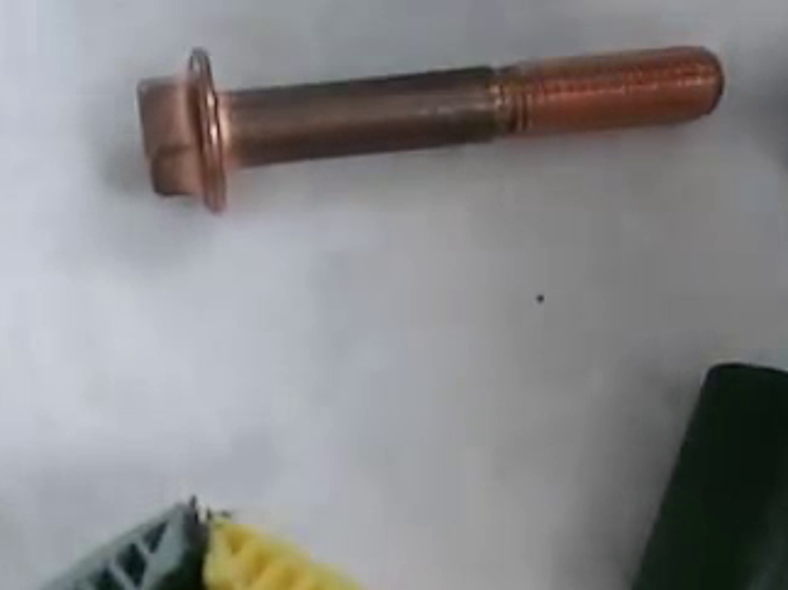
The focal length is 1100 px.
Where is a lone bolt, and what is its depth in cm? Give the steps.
Position in the image: (433, 120)
Edge pixels: (143, 132), (640, 127)
Span in the image = √((640 − 143)² + (132 − 127)²) = 497 px
Actual span ≈ 6.4 cm
Distance = focal length × actual span ÷ span in the image = 1100 × 6.4 ÷ 497 = 14.2 cm
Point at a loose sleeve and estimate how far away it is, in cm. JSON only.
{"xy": [745, 518], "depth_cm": 12.5}
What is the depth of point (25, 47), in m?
0.153
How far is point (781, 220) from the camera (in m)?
0.144
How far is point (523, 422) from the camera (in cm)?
14.0
